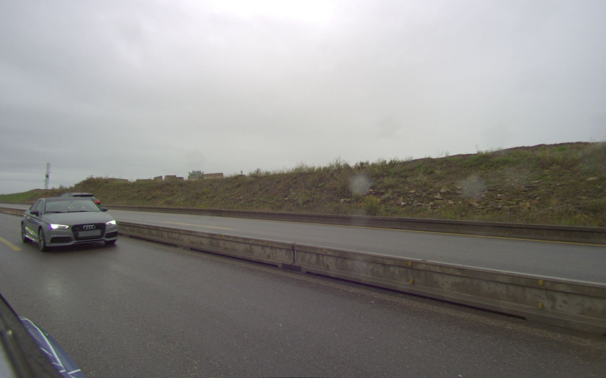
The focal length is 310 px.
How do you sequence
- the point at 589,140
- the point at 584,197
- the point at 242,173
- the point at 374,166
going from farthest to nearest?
the point at 242,173
the point at 374,166
the point at 589,140
the point at 584,197

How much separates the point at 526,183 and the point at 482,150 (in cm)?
558

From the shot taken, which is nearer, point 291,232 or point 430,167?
point 291,232

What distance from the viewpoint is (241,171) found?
3639cm

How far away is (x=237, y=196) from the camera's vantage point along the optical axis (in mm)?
32042

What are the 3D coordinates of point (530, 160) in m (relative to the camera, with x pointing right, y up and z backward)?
(13.95, 1.58, -18.91)

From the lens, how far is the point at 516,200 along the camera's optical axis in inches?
642

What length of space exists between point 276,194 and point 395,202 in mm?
11965

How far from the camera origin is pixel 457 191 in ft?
62.2

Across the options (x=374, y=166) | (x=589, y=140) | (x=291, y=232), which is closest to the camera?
(x=291, y=232)

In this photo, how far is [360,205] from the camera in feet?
63.2

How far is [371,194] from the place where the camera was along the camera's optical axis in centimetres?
2263

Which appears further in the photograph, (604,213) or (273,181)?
(273,181)

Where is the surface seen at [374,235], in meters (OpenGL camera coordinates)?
(2.57, -1.56, -10.68)

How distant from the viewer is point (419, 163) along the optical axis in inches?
925

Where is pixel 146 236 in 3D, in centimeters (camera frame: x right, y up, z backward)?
(-493, -152, -1022)

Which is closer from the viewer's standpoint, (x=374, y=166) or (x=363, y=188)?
(x=363, y=188)

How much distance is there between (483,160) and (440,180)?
323 cm

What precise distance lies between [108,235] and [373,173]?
19370 millimetres

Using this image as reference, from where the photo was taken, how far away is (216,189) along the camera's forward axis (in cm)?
3704

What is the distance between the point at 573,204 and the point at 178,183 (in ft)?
132

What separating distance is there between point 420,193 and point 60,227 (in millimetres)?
18379

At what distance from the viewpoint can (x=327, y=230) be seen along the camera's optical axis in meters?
12.5
